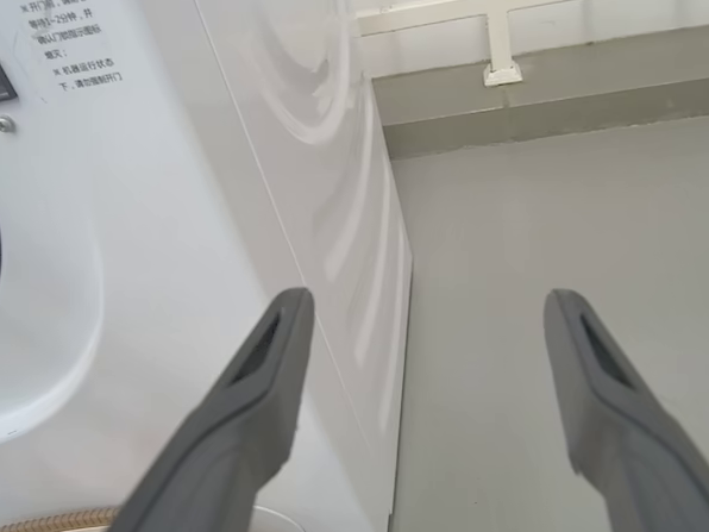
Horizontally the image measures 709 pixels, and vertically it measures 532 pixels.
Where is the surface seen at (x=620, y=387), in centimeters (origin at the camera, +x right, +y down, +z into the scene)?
(3.5, 1.6, 7.6)

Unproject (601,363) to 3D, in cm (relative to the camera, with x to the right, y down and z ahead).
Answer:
(3.7, 1.5, 8.6)

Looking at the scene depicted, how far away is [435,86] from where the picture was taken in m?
1.130

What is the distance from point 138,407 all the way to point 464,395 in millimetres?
363

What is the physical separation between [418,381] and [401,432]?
6.7cm

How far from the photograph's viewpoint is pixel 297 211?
0.398 m

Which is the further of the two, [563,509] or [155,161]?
[563,509]

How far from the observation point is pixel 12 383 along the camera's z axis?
44.7 centimetres

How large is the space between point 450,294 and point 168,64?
1.902ft

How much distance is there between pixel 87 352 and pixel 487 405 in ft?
1.345

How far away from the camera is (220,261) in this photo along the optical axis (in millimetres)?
320

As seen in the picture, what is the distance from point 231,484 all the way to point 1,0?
25.3cm

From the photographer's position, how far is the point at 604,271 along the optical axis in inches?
28.96

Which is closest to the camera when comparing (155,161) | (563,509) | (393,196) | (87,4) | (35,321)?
(87,4)

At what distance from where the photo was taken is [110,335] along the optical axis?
0.369 m

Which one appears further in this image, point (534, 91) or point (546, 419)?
point (534, 91)

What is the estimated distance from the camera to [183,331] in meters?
0.360

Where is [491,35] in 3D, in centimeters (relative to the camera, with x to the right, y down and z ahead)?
(25.1, -42.0, 101.7)

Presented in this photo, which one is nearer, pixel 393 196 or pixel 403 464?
pixel 403 464

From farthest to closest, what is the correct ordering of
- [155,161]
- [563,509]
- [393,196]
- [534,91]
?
1. [534,91]
2. [393,196]
3. [563,509]
4. [155,161]

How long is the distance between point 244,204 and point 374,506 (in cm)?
30.7

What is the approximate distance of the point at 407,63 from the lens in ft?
3.817

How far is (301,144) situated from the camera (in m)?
0.413
